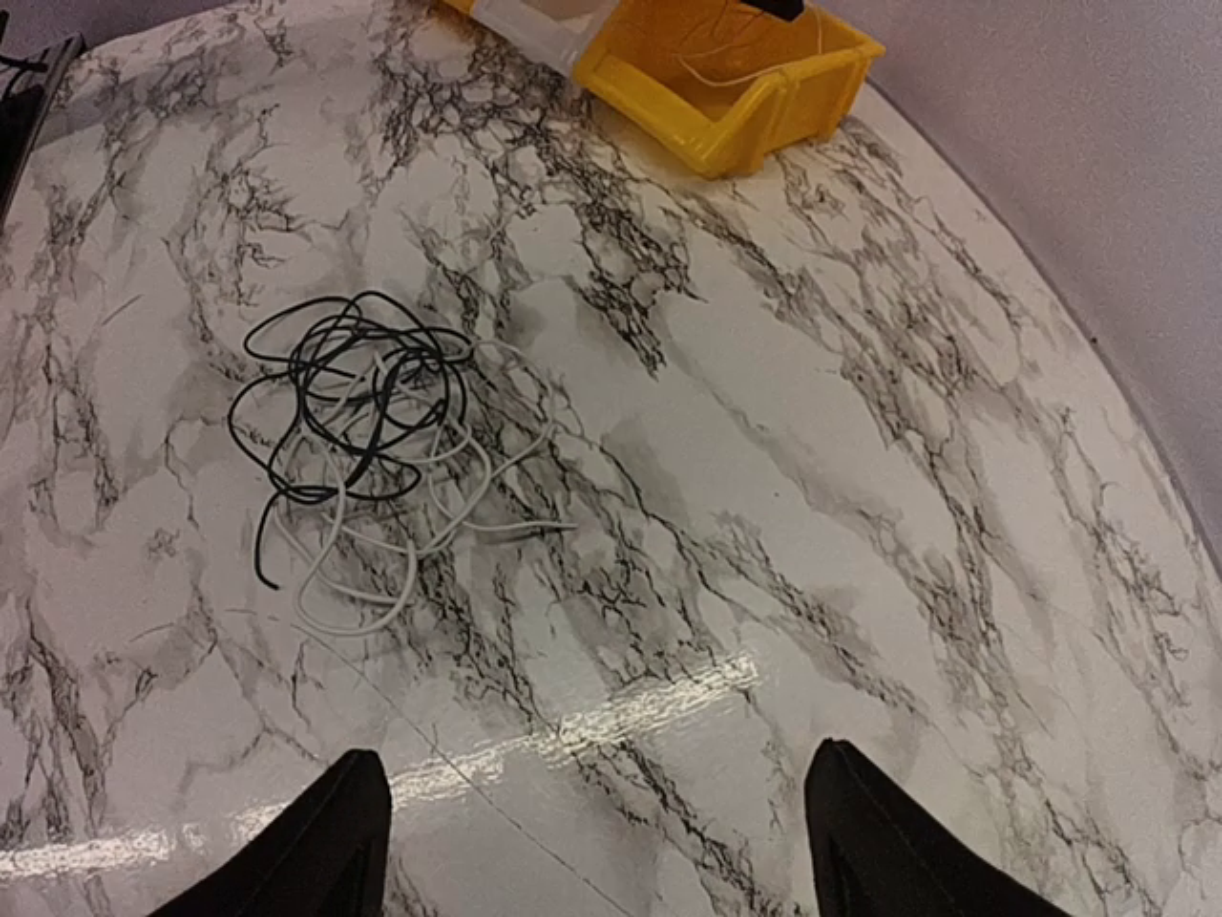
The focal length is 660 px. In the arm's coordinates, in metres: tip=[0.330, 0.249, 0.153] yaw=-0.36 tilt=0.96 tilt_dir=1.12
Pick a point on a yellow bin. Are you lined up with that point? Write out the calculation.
Yellow bin: pixel (652, 48)
Where the gripper would land if it went straight down: (550, 786)
Gap right in the image ≈ 0.054 m
Gap up in the image ≈ 0.428 m
Image right, in the arm's axes = (cos(yaw), sin(yaw)) = (cos(-0.36), sin(-0.36)) = (0.936, -0.352)
Image up, in the arm's axes = (-sin(yaw), cos(yaw)) = (0.352, 0.936)
Move = gap right × image right + gap up × image up = 0.054 × (0.936, -0.352) + 0.428 × (0.352, 0.936) = (0.201, 0.382) m
Target = tip + move = (0.330, 0.249) + (0.201, 0.382) = (0.531, 0.631) m
Distance to move = √(0.201² + 0.382²) = 0.432 m
Lined up (within 0.02 m)? 0.432 ≥ 0.02, so no
